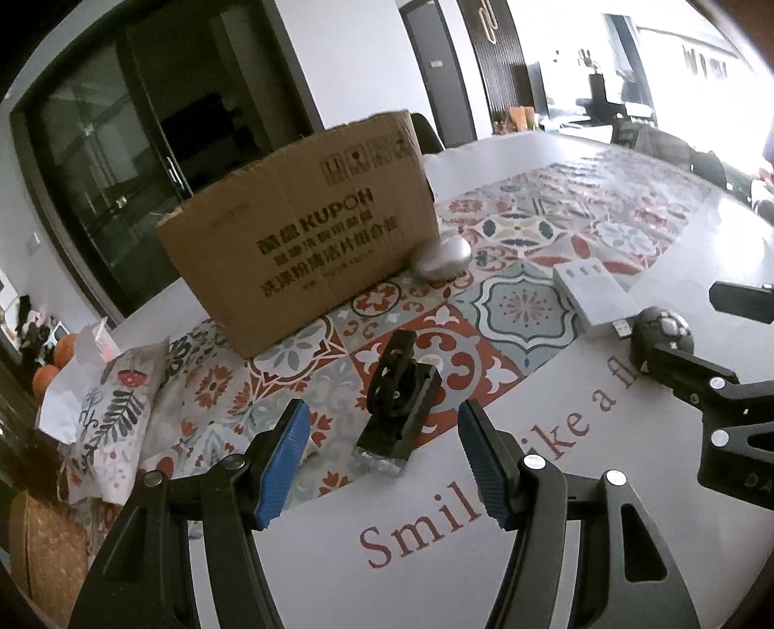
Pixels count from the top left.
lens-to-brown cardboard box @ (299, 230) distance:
222 millimeters
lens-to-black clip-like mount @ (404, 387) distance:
166 millimeters
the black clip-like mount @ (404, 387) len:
64 millimeters
